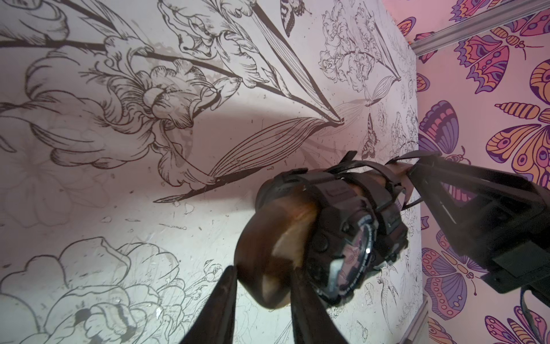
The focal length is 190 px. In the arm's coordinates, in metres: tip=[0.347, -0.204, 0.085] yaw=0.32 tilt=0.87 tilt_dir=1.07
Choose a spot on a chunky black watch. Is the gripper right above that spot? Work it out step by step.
Chunky black watch: at (351, 247)
Going straight down, the gripper lands at: (266, 277)
Gap right in the picture ~ 0.031 m
Gap up in the picture ~ 0.014 m
Picture right, in the arm's axes = (cos(yaw), sin(yaw)) = (cos(0.32), sin(0.32)) = (0.949, 0.315)
Picture up, in the arm's axes = (-sin(yaw), cos(yaw)) = (-0.315, 0.949)
Move = gap right * picture right + gap up * picture up = 0.031 * (0.949, 0.315) + 0.014 * (-0.315, 0.949) = (0.025, 0.023) m
Target = tip + move = (0.347, -0.204) + (0.025, 0.023) = (0.372, -0.181) m
Length of the move = sqrt(0.025**2 + 0.023**2) = 0.034 m
Lined up (within 0.02 m)? 0.034 >= 0.02, so no
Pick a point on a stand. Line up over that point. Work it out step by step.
Stand: at (268, 255)
Going straight down, the gripper lands at: (266, 277)
Gap right in the picture ~ -0.009 m
Gap up in the picture ~ 0.015 m
Picture right, in the arm's axes = (cos(yaw), sin(yaw)) = (cos(0.32), sin(0.32)) = (0.949, 0.315)
Picture up, in the arm's axes = (-sin(yaw), cos(yaw)) = (-0.315, 0.949)
Move = gap right * picture right + gap up * picture up = -0.009 * (0.949, 0.315) + 0.015 * (-0.315, 0.949) = (-0.013, 0.011) m
Target = tip + move = (0.347, -0.204) + (-0.013, 0.011) = (0.334, -0.193) m
Length of the move = sqrt((-0.013)**2 + 0.011**2) = 0.017 m
Lined up before the move (within 0.02 m)? 0.017 < 0.02, so yes
